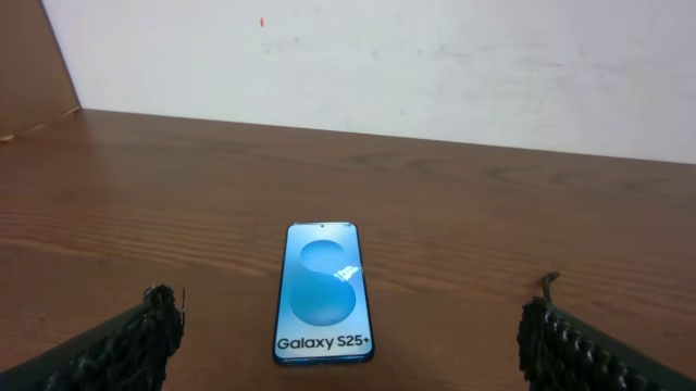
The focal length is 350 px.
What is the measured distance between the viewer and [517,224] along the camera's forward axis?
16.43 inches

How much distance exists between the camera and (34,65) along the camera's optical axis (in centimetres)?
55.4

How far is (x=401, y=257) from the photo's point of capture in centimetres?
35.7

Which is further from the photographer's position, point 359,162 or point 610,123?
point 610,123

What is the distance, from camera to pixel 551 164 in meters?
0.563

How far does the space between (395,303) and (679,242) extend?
35.8cm

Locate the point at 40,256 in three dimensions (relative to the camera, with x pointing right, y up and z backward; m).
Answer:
(-0.293, -0.058, -0.330)

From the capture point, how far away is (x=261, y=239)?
0.369m

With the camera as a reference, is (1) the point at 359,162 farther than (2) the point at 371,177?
Yes

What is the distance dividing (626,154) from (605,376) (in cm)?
69.1

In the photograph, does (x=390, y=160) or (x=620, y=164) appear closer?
(x=390, y=160)

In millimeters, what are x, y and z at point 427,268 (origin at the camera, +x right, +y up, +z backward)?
(76, -71, -347)

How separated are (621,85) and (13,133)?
3.086 ft

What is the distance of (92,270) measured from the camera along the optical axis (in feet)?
1.044

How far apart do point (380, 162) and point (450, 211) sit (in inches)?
5.64

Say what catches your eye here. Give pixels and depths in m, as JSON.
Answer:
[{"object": "white wall", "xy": [413, 65], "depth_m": 0.545}]

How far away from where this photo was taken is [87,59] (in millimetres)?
591

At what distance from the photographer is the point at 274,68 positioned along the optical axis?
56.7 cm
